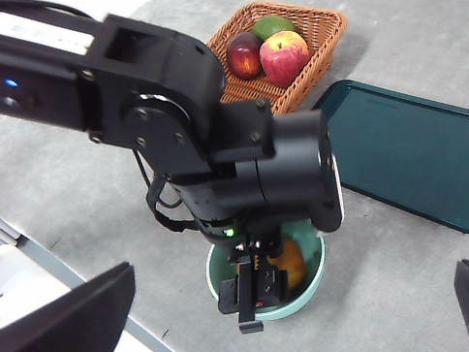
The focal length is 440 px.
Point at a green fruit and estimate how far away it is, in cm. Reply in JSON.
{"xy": [270, 23], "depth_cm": 65.3}
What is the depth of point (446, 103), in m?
0.569
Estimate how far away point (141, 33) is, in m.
0.236
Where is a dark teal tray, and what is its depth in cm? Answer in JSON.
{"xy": [443, 162], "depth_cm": 51.0}
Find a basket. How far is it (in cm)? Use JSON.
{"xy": [320, 26], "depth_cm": 65.1}
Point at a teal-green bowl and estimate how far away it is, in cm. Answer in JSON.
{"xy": [300, 230], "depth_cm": 44.8}
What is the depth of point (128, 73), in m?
0.220
